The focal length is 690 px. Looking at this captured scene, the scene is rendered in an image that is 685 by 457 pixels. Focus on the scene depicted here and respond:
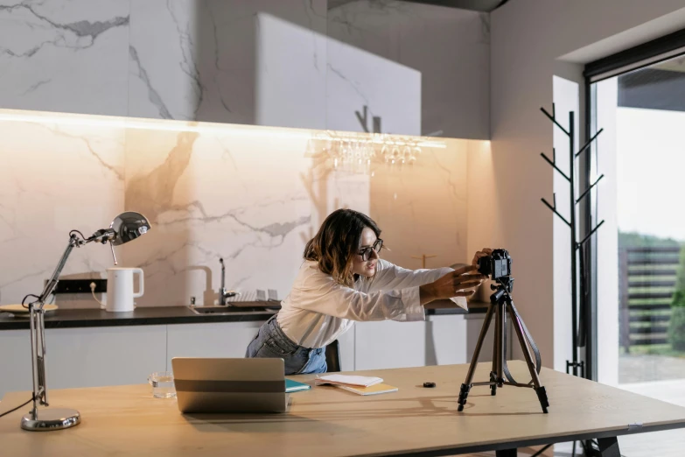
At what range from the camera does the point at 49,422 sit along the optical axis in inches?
69.8

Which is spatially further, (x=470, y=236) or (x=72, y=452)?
(x=470, y=236)

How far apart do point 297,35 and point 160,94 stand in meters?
0.82

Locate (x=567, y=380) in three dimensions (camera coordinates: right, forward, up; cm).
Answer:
(78, 240, -52)

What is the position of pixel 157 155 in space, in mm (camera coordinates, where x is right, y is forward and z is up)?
(-1045, 3906, 411)

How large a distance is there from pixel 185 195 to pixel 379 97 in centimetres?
125

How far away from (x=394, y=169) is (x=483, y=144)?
1.89ft

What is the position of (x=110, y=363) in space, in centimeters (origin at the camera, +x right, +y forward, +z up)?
(-110, 328, -64)

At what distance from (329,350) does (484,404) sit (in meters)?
1.02

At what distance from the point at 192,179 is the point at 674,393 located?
272cm

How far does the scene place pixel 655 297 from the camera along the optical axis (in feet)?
10.8

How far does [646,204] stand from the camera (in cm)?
335

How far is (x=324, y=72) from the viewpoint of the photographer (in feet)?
12.7

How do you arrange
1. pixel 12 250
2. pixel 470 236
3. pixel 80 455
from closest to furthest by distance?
pixel 80 455, pixel 12 250, pixel 470 236

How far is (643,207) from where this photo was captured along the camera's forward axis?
338cm

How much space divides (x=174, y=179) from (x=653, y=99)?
2540 mm

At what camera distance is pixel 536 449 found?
3.66 metres

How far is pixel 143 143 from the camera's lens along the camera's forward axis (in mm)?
3887

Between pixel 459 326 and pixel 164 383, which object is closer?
pixel 164 383

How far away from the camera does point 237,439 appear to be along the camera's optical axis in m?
1.71

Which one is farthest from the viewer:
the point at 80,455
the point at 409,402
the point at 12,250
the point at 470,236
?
the point at 470,236

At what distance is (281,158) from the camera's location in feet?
13.5

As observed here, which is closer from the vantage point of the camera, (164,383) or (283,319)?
(164,383)
